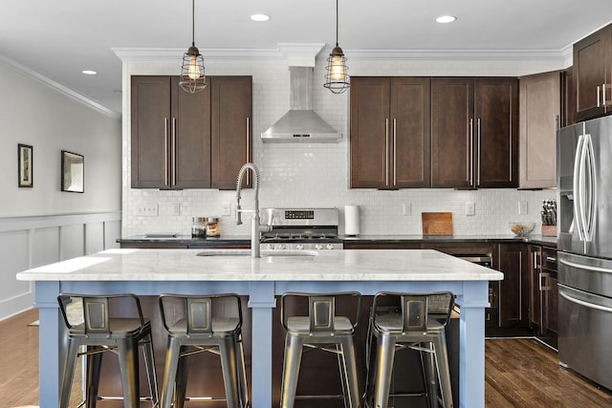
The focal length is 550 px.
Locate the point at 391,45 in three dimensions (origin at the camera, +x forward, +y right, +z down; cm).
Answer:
(530, 83, -154)

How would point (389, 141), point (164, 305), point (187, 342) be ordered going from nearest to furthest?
point (187, 342) → point (164, 305) → point (389, 141)

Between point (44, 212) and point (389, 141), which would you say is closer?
point (389, 141)

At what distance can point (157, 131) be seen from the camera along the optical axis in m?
5.28

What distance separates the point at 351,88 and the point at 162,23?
187cm

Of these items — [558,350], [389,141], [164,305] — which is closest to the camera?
[164,305]

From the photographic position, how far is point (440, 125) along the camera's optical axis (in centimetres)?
536

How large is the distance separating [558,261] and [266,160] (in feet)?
9.41

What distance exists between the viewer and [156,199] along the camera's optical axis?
560 cm

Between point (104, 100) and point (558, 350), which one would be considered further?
point (104, 100)

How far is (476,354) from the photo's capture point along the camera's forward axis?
8.97 ft

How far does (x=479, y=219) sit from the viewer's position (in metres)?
5.69

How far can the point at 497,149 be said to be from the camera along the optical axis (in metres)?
5.35

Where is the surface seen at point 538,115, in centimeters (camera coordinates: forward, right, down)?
(517, 220, -84)

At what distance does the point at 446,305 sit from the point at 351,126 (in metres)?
2.72

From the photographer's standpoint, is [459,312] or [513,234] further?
[513,234]

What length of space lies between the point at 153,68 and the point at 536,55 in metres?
3.89

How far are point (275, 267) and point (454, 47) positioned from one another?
11.6ft

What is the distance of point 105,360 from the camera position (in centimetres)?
304

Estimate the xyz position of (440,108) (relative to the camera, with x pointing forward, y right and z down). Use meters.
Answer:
(5.37, 1.32, -0.94)

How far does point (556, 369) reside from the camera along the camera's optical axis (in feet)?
13.6

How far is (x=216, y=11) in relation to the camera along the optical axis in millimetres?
4363

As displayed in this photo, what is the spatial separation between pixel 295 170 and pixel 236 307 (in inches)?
109
